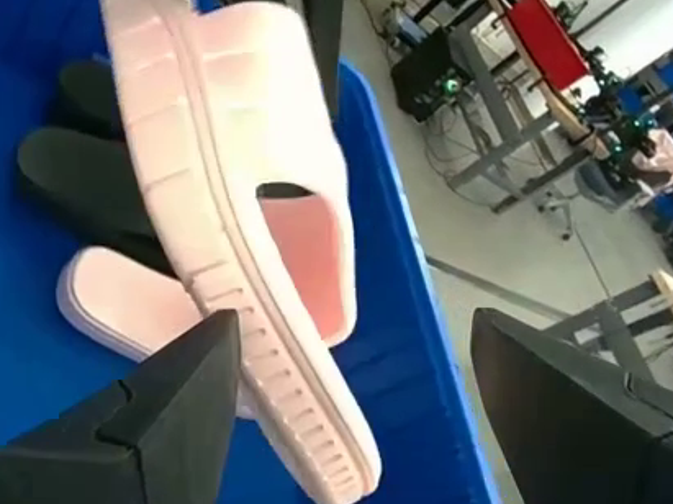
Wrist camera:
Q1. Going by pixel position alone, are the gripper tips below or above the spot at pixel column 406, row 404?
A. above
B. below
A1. A

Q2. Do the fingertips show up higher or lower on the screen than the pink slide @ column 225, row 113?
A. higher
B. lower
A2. B

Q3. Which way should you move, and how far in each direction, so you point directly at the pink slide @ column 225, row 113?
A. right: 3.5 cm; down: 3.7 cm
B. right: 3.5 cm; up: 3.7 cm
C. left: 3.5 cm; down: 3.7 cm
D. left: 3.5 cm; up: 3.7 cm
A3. D

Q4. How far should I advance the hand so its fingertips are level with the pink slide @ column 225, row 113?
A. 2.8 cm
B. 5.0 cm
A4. B

